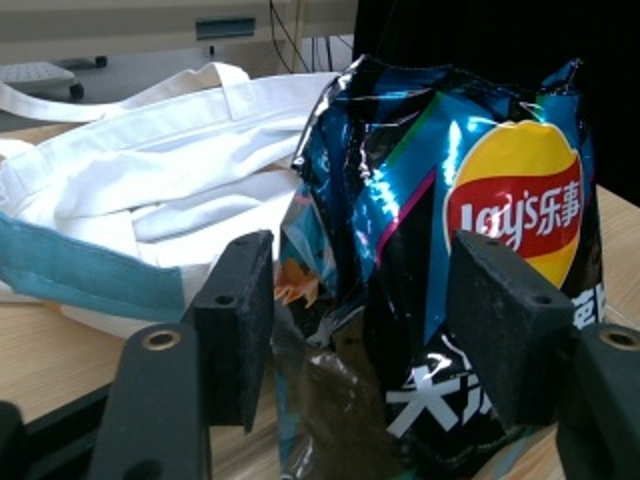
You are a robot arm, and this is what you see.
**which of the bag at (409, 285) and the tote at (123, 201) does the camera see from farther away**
the tote

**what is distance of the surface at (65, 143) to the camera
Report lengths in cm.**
30.4 cm

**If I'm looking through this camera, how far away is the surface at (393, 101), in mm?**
126 mm

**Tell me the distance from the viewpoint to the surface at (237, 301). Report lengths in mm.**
73 mm

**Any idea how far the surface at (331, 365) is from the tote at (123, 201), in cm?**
26.1 cm

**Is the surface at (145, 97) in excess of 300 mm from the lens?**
yes

